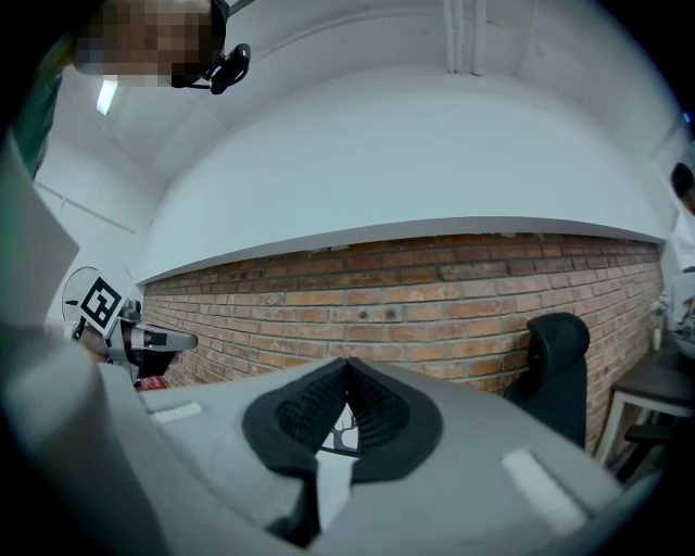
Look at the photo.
Of the spot at (242, 302) and the spot at (445, 236), the lower depth value goes to the spot at (445, 236).
Of the spot at (379, 355) and the spot at (282, 187), the lower depth value goes to the spot at (379, 355).
Of the spot at (290, 147) and the spot at (453, 242), the lower depth value goes to the spot at (453, 242).
Measured from the camera, the spot at (431, 289) is 474 mm away.
The spot at (379, 355) lies at a distance from the spot at (282, 187) of about 694 mm.
